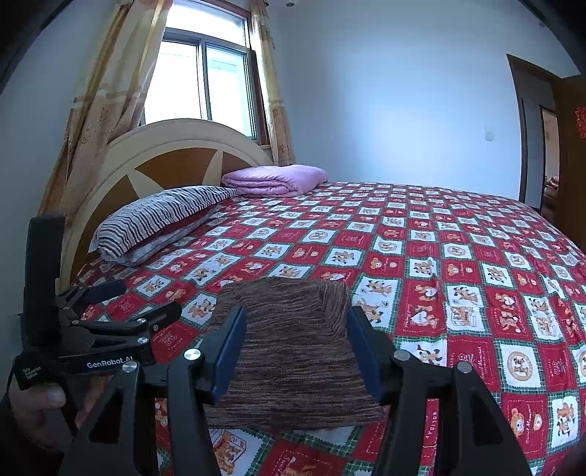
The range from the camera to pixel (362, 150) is 77.8 inches.
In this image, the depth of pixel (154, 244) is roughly 24.6 inches.
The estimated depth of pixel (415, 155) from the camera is 70.6 inches.
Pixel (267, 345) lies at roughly 10.7 inches from the camera.
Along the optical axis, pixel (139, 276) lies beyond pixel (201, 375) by 17.3 inches.
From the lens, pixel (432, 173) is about 70.4 inches away.
